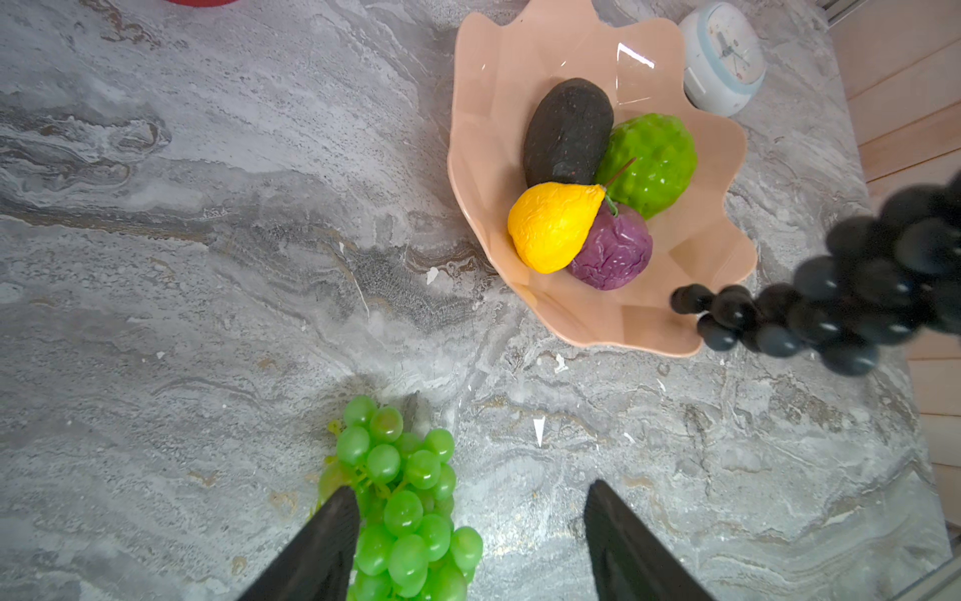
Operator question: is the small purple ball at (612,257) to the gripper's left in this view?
No.
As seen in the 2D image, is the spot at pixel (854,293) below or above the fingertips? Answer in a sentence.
In the 2D image, the spot at pixel (854,293) is above the fingertips.
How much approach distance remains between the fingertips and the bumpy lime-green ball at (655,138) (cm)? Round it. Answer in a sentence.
Along where the gripper points, the separation between its tips and the bumpy lime-green ball at (655,138) is 19 centimeters.
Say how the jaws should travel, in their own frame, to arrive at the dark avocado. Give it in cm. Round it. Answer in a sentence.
Getting the fingertips onto the dark avocado requires moving 7 centimeters to the right, 9 centimeters up and 19 centimeters forward.
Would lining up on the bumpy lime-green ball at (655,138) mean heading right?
Yes.
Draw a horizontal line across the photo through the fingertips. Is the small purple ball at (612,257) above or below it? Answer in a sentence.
In the photo, the small purple ball at (612,257) is above the fingertips.
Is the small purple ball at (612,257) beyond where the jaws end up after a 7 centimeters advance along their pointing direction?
Yes.
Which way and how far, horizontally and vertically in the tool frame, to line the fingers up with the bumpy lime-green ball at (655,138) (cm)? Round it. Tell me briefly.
You'd move 13 centimeters to the right and 8 centimeters up.
